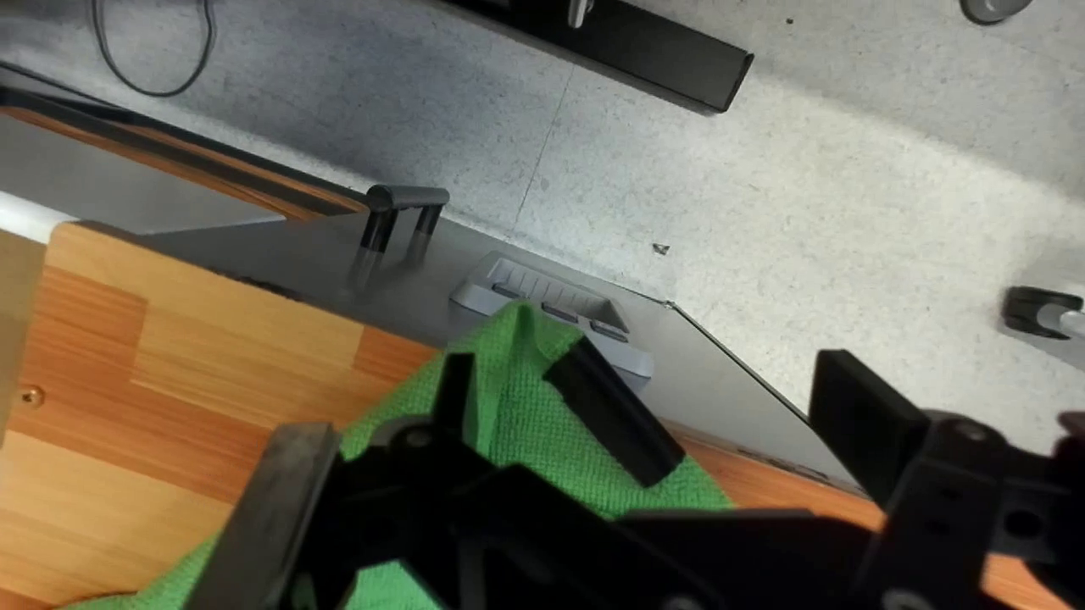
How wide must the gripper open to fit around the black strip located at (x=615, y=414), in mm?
18 mm
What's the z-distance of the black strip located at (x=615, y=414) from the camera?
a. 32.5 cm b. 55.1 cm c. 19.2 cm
c
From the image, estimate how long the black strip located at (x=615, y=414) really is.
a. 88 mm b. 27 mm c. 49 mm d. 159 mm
c
